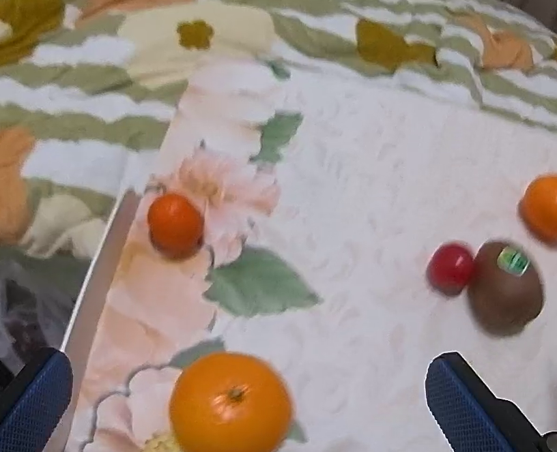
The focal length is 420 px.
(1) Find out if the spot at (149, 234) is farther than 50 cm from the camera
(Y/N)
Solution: N
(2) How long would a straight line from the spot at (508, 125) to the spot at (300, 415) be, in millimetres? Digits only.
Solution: 364
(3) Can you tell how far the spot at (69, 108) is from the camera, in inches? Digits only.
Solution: 23.1
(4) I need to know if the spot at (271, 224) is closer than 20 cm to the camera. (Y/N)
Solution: N
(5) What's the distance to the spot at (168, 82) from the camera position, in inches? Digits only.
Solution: 25.5
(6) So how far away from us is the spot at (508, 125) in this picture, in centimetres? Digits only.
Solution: 39.4
